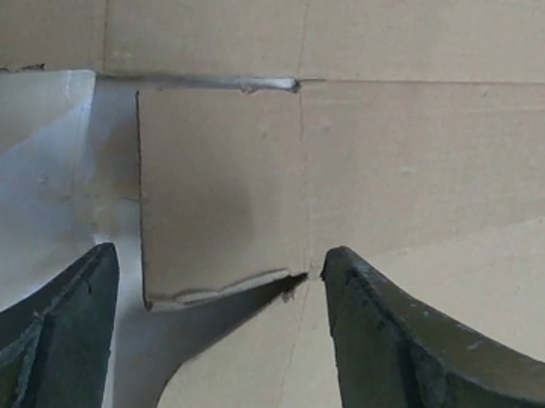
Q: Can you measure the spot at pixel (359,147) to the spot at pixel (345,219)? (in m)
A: 0.025 m
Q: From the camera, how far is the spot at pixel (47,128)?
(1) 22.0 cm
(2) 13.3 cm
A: (2) 13.3 cm
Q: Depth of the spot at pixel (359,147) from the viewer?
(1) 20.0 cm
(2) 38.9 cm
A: (1) 20.0 cm
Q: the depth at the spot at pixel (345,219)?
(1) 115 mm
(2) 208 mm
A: (2) 208 mm
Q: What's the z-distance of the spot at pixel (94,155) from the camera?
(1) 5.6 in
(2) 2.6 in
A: (1) 5.6 in
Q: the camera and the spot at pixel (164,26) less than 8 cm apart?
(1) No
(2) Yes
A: (1) No
